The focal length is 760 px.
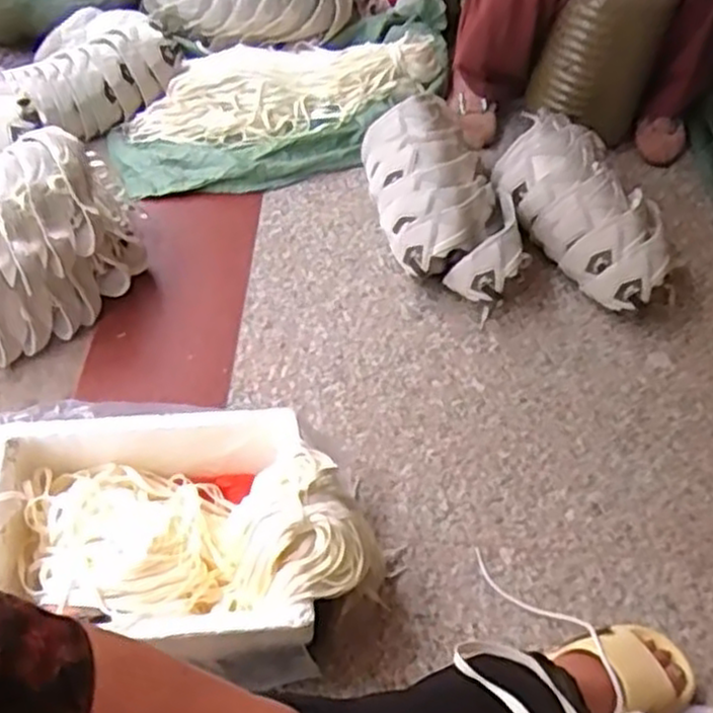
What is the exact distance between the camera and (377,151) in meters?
1.25

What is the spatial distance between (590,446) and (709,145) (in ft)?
2.34

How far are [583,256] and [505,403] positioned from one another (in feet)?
0.85

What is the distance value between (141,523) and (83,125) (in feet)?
3.27

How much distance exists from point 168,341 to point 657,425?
0.71 metres

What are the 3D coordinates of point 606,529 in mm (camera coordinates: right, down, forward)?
(315, 219, 971)

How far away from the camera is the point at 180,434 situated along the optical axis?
2.783ft

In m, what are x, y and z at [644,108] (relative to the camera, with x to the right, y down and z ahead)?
(0.508, -0.437, 1.380)

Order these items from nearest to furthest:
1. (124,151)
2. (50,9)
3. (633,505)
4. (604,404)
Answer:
(633,505)
(604,404)
(124,151)
(50,9)

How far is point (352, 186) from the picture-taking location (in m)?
1.35

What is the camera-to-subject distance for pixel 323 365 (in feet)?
3.65

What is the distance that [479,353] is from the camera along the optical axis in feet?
3.73

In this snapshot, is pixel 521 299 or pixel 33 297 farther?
pixel 521 299

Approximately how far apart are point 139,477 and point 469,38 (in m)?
0.97

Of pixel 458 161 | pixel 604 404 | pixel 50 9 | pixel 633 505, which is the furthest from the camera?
pixel 50 9

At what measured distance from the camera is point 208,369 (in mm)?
1094

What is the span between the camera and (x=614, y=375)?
1.13 metres

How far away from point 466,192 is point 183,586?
28.25 inches

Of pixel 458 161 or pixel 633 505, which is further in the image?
pixel 458 161

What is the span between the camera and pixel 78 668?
29.0 centimetres

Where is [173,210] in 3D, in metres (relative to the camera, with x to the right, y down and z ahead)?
(-0.321, -0.256, 1.316)

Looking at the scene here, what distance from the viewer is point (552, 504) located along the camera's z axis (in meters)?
0.99

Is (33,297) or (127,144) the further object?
(127,144)
